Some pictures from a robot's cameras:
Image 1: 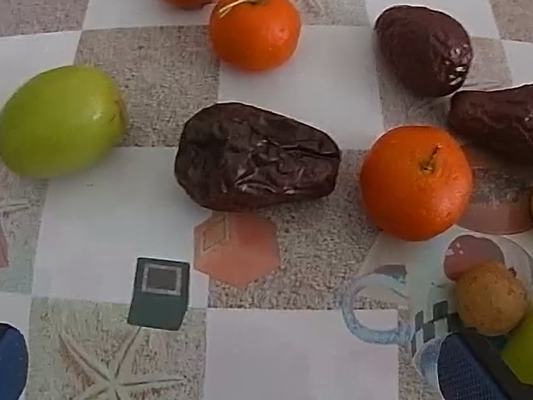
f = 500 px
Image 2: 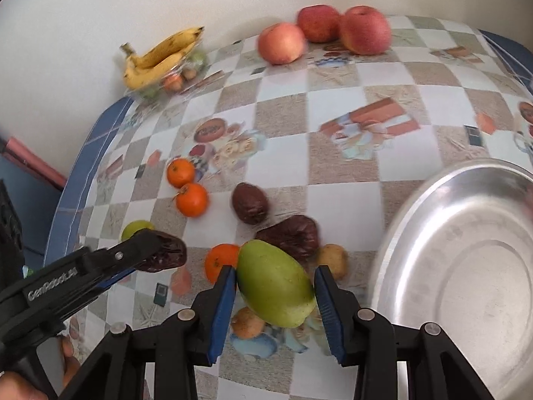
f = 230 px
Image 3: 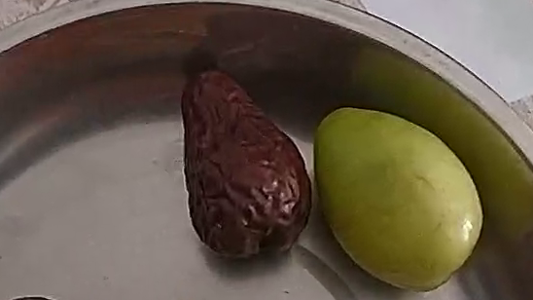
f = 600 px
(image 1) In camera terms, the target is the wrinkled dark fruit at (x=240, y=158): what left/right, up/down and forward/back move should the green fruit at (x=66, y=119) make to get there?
right: 6.0 centimeters, down: 1.4 centimeters, back: 0.8 centimeters
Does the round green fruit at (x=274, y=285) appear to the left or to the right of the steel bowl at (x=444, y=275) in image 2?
left
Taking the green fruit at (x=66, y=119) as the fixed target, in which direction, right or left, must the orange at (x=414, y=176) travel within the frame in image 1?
left
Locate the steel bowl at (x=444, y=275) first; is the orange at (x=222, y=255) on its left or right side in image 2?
left
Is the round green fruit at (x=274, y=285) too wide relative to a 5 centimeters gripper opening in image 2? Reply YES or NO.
NO
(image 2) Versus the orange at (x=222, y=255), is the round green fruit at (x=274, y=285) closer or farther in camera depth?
closer
